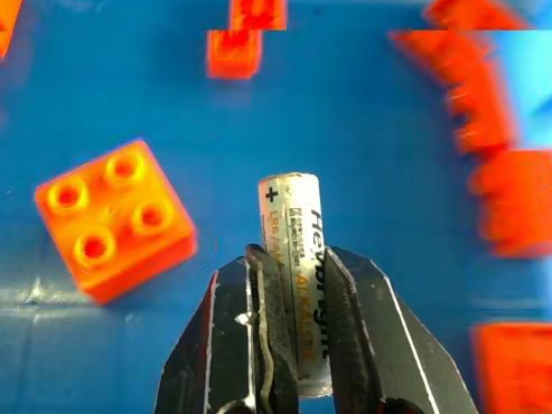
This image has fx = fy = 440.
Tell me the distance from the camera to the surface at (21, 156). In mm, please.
140 millimeters, roughly.
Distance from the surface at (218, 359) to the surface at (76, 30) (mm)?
~151 millimeters
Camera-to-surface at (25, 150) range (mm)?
Somewhere near 141 millimeters.
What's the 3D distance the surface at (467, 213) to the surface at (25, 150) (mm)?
Roughly 148 millimeters in a straight line.
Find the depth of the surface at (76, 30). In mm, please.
Approximately 163 millimeters.
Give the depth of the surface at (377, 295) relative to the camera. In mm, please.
It's 75 millimeters away.
